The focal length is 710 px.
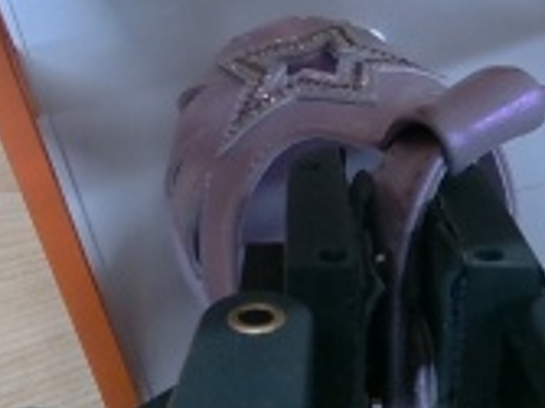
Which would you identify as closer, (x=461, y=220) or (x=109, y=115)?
(x=461, y=220)

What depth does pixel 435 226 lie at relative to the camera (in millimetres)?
84

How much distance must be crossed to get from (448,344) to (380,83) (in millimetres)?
58

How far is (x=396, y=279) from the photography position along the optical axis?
86 millimetres

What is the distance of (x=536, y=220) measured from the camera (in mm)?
196

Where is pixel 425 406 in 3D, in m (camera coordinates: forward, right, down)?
(0.083, 0.018, 0.023)

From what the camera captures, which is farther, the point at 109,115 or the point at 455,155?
the point at 109,115

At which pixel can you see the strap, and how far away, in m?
(429, 168), 0.089 m

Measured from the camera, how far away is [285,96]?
0.395ft

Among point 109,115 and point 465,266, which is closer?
point 465,266

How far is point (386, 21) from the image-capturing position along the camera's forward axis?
255mm

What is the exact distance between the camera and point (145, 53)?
0.809 ft

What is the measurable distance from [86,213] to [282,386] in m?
0.15

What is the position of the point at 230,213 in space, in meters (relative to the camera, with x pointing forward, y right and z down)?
(0.124, -0.007, 0.002)

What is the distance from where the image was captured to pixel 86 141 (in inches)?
8.67

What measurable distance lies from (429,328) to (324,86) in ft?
0.18

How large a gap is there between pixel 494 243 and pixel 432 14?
0.20m

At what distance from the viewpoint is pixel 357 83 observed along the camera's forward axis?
4.90 inches
